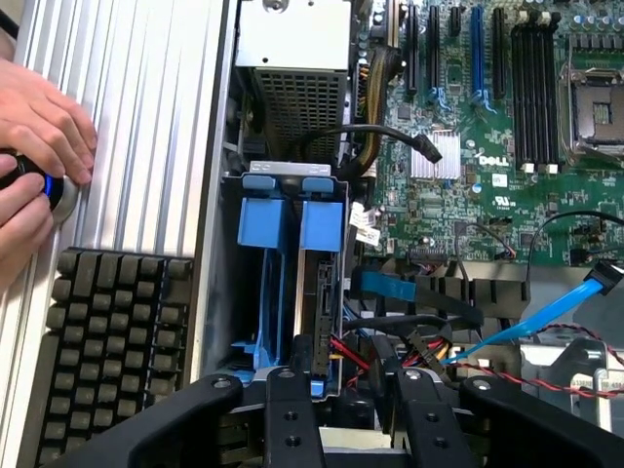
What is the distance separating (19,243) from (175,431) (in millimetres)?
318

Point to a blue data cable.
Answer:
(552,311)

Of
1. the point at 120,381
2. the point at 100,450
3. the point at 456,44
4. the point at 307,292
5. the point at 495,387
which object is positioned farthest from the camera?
the point at 456,44

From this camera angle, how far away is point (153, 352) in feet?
1.048

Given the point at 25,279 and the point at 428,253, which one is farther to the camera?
the point at 25,279

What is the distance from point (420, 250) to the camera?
0.331 metres

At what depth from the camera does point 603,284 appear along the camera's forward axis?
21.1 centimetres

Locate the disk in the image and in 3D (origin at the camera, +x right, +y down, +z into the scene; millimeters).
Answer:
(319, 293), at (4, 29, 201)

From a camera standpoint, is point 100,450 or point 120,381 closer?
point 100,450

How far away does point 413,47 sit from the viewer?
1.176 feet

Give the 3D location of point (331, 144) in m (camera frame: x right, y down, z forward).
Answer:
(0.015, -0.074, 0.305)

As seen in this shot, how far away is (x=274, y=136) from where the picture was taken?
0.926 feet

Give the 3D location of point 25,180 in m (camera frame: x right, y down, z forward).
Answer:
(-0.240, -0.048, 0.318)

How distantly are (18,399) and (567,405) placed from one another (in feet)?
1.414

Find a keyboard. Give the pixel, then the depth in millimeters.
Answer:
(112, 352), 316 millimeters

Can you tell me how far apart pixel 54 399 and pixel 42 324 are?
0.078 meters

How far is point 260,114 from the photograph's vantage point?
0.796 feet

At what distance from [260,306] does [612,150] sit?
13.27 inches

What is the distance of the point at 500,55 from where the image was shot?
1.160 ft

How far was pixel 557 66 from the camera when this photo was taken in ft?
1.162
